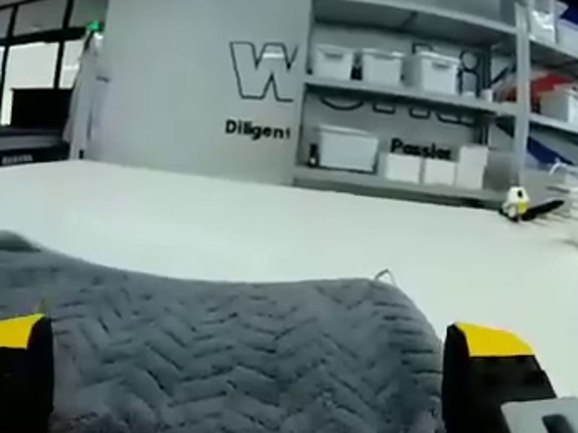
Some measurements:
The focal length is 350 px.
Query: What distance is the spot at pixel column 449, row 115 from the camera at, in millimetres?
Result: 2496 millimetres
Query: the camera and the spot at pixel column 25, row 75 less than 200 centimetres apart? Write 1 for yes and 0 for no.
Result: 0
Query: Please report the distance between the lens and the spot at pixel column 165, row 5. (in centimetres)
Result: 231.7 centimetres
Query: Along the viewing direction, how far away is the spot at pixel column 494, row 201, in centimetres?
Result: 213.5 centimetres
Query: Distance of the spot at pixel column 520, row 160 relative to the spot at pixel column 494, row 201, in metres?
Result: 0.366 metres
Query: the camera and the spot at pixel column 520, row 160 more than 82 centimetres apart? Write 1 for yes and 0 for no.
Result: 1
